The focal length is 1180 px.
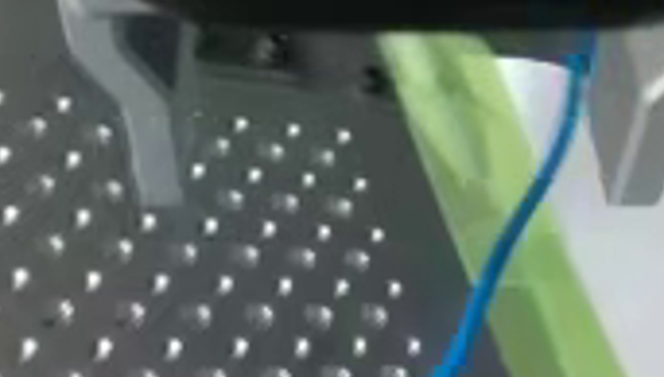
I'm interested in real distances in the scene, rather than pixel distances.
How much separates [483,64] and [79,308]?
206 mm

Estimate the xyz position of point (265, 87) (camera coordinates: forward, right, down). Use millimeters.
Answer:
(391, -22, -34)

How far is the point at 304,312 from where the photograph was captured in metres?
0.343

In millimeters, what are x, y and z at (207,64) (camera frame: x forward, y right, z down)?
(377, -40, -40)

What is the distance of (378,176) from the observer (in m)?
0.394

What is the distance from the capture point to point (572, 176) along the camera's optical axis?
450 millimetres

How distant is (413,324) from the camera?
1.191 ft

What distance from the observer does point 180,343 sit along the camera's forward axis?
31.6cm

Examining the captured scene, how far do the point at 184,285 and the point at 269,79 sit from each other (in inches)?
3.68

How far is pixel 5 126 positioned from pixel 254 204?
77 mm

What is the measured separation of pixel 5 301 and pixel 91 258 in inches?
1.13

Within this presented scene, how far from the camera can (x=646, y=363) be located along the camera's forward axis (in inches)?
16.15

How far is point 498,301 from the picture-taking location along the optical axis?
0.388 metres

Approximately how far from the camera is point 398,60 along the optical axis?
430 mm

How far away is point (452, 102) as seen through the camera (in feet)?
1.414

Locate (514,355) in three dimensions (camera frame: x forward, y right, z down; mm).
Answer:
(376, 57, 52)
